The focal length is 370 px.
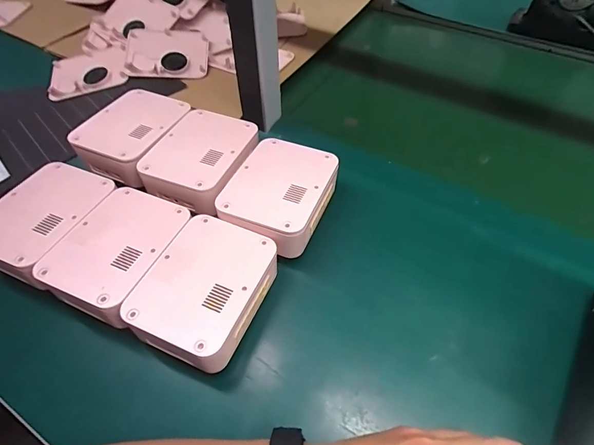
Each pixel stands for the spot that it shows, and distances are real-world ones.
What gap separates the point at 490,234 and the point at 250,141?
317 millimetres

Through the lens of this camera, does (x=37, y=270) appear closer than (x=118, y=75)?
Yes

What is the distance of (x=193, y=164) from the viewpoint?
40.1cm

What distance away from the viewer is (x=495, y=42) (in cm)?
69.3

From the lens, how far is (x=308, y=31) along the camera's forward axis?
65.7 centimetres

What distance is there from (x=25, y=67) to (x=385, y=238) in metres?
0.804

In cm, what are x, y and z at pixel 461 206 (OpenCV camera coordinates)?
(20.9, -2.1, 46.5)

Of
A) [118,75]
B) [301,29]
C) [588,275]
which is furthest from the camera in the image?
[301,29]

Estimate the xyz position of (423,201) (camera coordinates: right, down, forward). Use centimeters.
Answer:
(16.2, -2.7, 46.8)

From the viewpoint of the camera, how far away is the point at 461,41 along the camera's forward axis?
72.3cm

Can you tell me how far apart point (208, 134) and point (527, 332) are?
44.5cm

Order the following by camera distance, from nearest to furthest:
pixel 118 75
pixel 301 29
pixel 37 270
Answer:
pixel 37 270 < pixel 118 75 < pixel 301 29

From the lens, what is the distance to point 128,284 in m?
0.329

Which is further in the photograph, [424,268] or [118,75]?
[118,75]

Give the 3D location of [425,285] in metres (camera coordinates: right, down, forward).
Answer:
(0.163, 0.080, 0.461)

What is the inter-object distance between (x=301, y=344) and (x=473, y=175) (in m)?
0.305

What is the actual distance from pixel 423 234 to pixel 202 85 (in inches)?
15.43

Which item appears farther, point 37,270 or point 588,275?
point 588,275

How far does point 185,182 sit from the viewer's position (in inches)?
15.01

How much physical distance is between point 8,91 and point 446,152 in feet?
2.617

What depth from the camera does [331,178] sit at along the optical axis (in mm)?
404

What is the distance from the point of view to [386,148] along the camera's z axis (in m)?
0.494

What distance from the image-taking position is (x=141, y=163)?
402 mm
